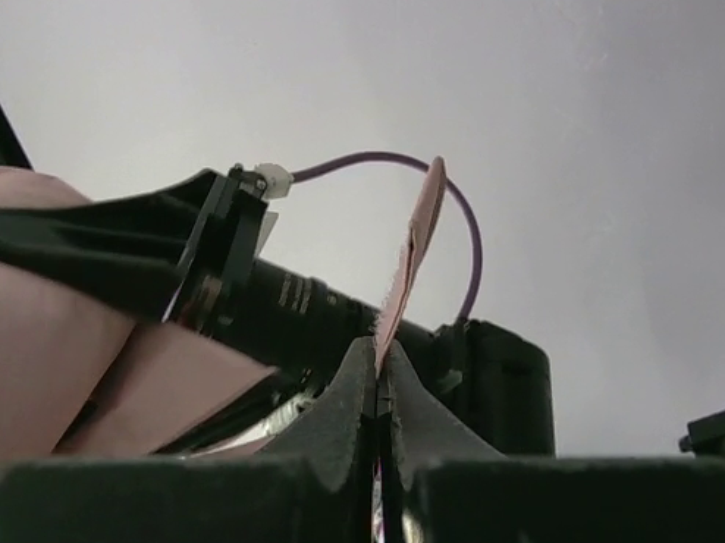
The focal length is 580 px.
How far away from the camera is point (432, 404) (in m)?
0.100

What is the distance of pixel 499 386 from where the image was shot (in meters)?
0.286

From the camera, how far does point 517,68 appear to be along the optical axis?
582 mm

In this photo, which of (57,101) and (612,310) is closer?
(612,310)

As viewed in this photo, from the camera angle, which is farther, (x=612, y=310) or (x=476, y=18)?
(x=612, y=310)

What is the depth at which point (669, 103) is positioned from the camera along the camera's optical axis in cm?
54.7

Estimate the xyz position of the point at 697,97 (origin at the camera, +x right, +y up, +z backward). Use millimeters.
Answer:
(321, 166, -537)

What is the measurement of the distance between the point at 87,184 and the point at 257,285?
68.7cm

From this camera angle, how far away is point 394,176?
670 millimetres

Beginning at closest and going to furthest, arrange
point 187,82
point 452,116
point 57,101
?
point 452,116 → point 187,82 → point 57,101

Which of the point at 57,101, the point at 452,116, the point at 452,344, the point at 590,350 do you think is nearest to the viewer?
the point at 452,344

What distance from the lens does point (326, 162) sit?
690 millimetres

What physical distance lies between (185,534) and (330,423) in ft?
0.198

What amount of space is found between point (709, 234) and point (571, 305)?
6.31 inches

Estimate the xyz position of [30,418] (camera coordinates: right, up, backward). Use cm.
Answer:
(-8.8, -3.9, -15.4)

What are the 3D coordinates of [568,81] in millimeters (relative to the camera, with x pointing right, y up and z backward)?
(207, 190, -571)

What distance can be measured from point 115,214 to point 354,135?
1.522ft

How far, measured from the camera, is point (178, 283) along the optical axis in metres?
0.200

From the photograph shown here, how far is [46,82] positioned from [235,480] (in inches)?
35.23

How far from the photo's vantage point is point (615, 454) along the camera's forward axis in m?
0.703

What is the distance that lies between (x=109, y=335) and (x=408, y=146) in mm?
507

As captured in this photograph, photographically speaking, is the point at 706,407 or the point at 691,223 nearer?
the point at 691,223

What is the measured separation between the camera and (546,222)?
62.8 cm
